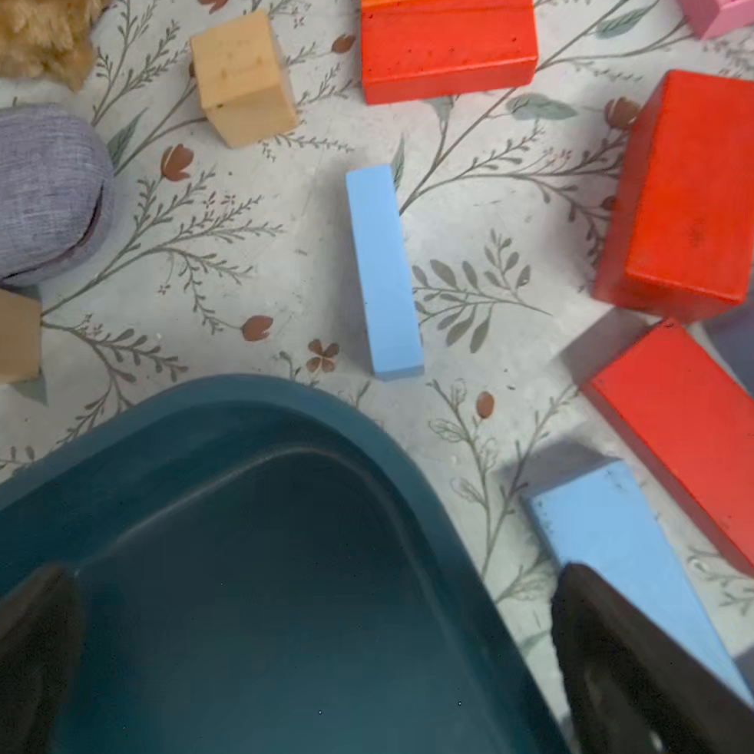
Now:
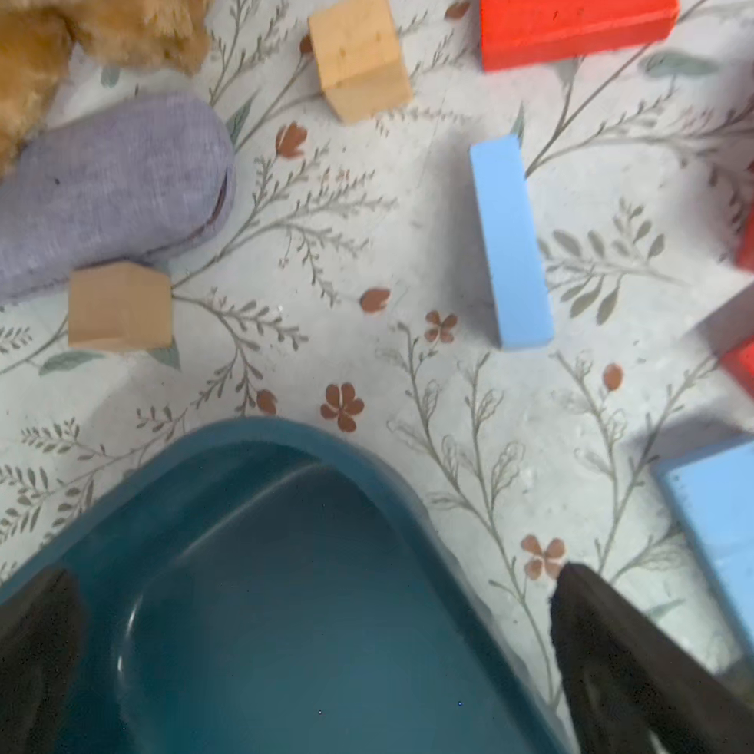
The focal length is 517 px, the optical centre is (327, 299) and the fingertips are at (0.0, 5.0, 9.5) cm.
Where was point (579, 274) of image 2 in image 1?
[454, 303]
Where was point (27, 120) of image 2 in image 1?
out of view
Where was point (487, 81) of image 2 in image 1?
[370, 113]
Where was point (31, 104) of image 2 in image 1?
out of view
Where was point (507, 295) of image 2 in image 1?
[378, 322]
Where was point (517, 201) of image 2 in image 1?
[390, 229]
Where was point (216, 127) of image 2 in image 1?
[92, 144]
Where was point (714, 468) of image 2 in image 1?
[573, 493]
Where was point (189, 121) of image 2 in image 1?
[59, 135]
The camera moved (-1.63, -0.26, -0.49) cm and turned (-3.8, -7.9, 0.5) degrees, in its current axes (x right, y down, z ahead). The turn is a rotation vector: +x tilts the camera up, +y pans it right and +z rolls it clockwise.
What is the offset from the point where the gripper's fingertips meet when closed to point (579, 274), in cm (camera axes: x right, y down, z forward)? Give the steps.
Match in image 1: (454, 303)
Lens distortion: small
Without the rotation = (454, 303) rotated by (3.8, 7.9, -0.5) degrees = (533, 267)
Parallax in x = 533 - 579 = -46 px
Pixels from centre = 533 - 327 = 206 px
Depth = (focal length · move right - pixels from centre · move ahead) / parallax = (517 · (-1.63) - 206 · (-0.49)) / (-46) = (-842.71 - (-100.94)) / (-46) = -741.77 / (-46) = 16.1 cm
Right of the camera = (x - centre x) · depth / focal length = (579 - 327) · 16.1 / 517 = 7.8 cm
Down from the camera = (y - centre y) · depth / focal length = (274 - 299) · 16.1 / 517 = -0.8 cm
Offset = (right, down, depth) - fingertips = (7.8, -0.8, 16.1) - (0.0, 5.0, 9.5) = (7.8, -5.8, 6.6) cm
Between the fingers? no
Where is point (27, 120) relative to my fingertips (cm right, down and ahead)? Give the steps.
Match in image 1: out of view, so can't triangulate
Depth by eye ≈ 19.4 cm
Right of the camera ≈ -11.2 cm
Down from the camera ≈ -6.3 cm
Offset = (right, down, depth) - fingertips = (-11.2, -6.3, 19.4) - (0.0, 5.0, 9.5) = (-11.2, -11.3, 9.9) cm
Between the fingers? no
